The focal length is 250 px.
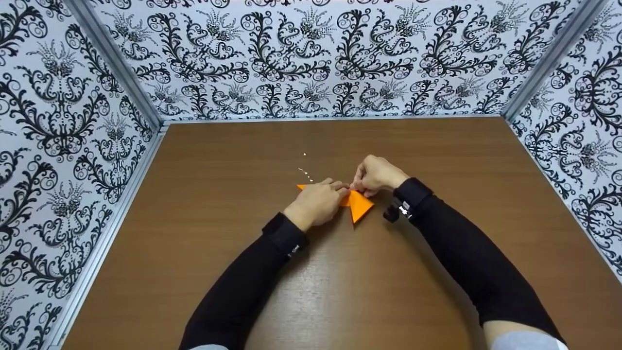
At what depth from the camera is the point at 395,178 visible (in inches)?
21.09

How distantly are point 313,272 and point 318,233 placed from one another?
9.2cm

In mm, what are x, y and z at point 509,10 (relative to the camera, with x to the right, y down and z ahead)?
(488, -395, 618)

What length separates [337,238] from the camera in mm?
592

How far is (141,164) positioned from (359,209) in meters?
0.700

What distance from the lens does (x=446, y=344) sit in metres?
0.445

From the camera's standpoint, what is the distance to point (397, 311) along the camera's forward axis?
485 millimetres

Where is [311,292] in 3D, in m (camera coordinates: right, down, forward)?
(0.004, 0.240, 0.511)

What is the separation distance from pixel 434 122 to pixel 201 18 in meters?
0.761

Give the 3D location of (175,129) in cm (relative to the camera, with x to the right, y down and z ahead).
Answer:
(-44.7, -14.6, 84.8)

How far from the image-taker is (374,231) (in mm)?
598

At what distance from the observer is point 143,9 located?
0.614 m

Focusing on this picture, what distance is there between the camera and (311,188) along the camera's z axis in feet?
1.856

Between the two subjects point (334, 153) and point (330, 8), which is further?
point (334, 153)

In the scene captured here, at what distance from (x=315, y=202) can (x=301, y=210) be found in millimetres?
35

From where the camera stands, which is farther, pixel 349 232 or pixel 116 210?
pixel 116 210

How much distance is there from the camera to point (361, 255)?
56.0 centimetres

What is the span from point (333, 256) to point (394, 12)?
1.947 ft

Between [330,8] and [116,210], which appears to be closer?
[330,8]

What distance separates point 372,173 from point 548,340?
0.372 m

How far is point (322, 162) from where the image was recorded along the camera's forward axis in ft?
2.391
